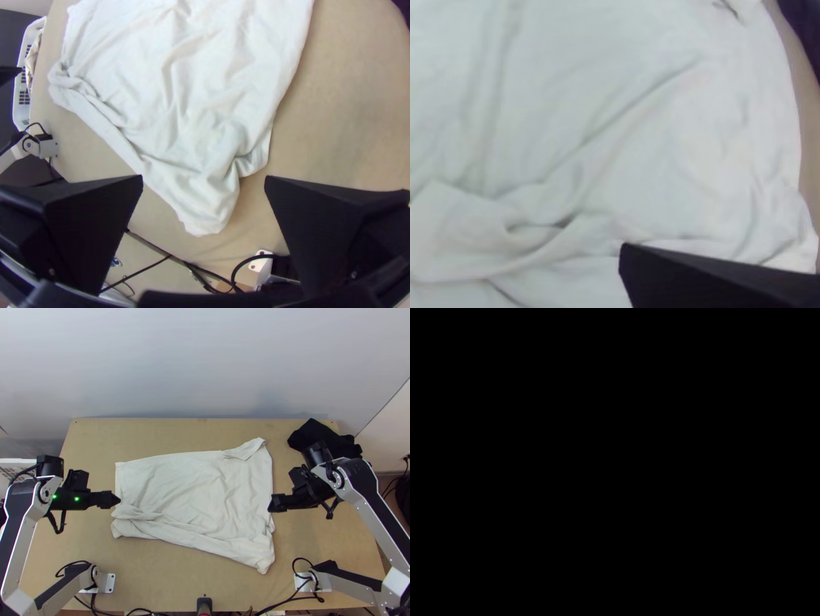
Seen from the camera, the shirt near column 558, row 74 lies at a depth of 304 millimetres.
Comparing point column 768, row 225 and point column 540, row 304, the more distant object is point column 768, row 225.
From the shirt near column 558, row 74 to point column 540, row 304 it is 184 millimetres.
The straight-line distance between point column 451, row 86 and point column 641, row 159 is 182 millimetres.
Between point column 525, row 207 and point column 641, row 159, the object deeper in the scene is point column 641, row 159.
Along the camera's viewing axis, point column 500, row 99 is 268 millimetres out.
